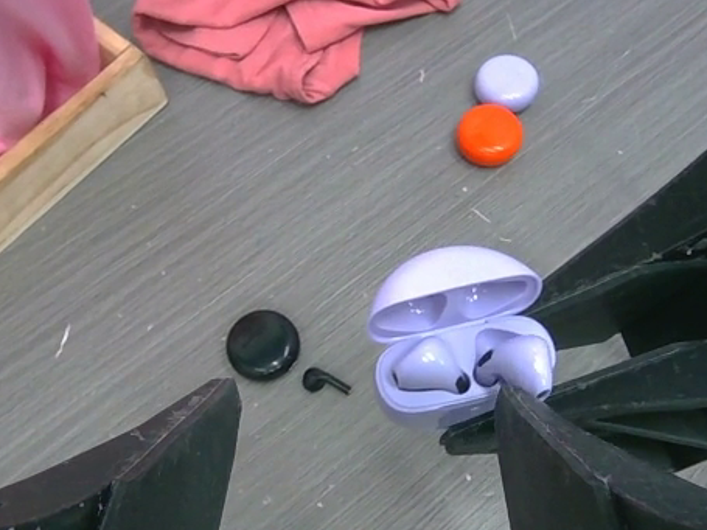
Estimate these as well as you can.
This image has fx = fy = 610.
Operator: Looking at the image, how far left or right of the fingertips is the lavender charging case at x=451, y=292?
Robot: Right by 21 millimetres
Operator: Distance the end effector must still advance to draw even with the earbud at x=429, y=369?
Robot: 7 millimetres
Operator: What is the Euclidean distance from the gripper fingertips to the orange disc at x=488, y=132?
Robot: 351 millimetres
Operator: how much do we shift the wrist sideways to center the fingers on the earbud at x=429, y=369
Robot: Right by 16 millimetres
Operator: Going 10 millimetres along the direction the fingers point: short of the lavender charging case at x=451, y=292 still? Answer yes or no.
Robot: Yes
